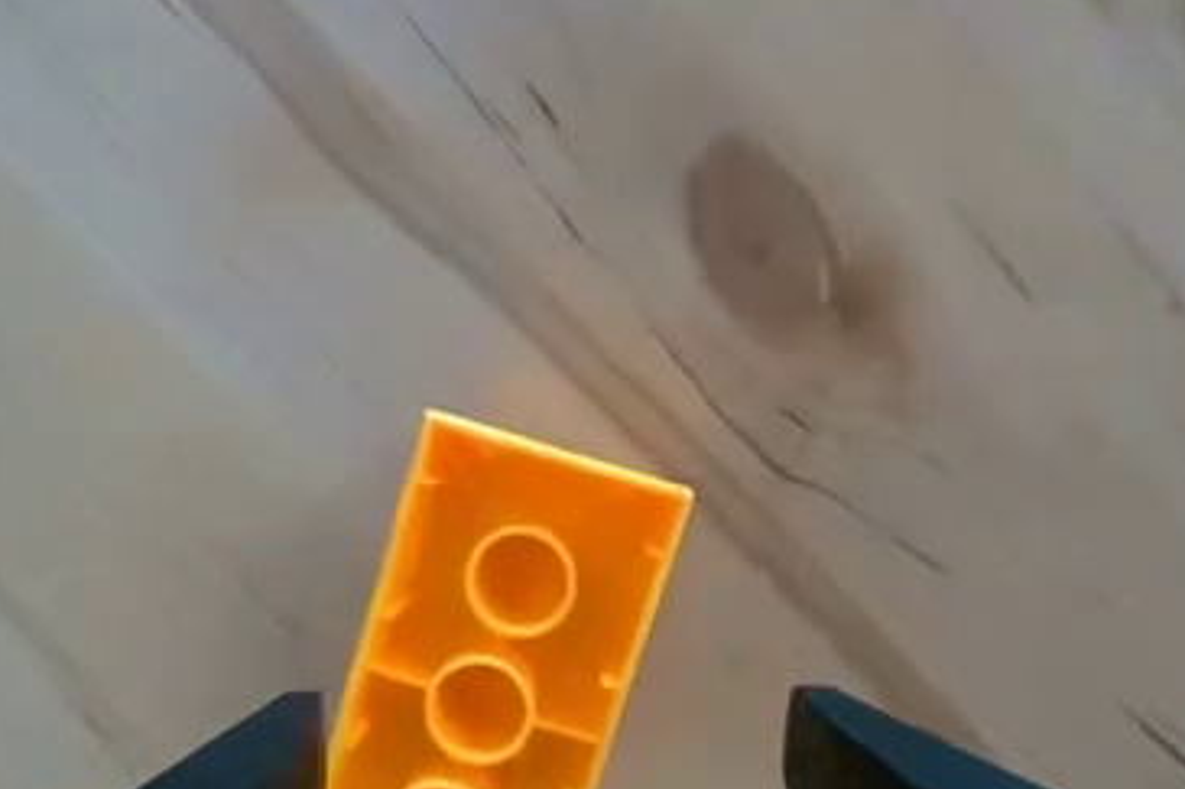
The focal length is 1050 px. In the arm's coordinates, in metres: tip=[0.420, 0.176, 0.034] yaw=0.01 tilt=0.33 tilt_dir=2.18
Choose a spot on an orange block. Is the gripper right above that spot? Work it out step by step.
Orange block: at (491, 709)
Spot straight below the gripper: (576, 704)
Gap right in the picture ≈ -0.010 m
Gap up in the picture ≈ -0.001 m
Picture right, in the arm's axes = (cos(yaw), sin(yaw)) = (cos(0.01), sin(0.01)) = (1.000, 0.010)
Picture up, in the arm's axes = (-sin(yaw), cos(yaw)) = (-0.010, 1.000)
Move = gap right × picture right + gap up × picture up = -0.010 × (1.000, 0.010) + (-0.001) × (-0.010, 1.000) = (-0.010, -0.001) m
Target = tip + move = (0.420, 0.176) + (-0.010, -0.001) = (0.410, 0.175) m
Distance to move = √((-0.010)² + (-0.001)²) = 0.010 m
Lined up (within 0.02 m)? 0.010 < 0.02, so yes
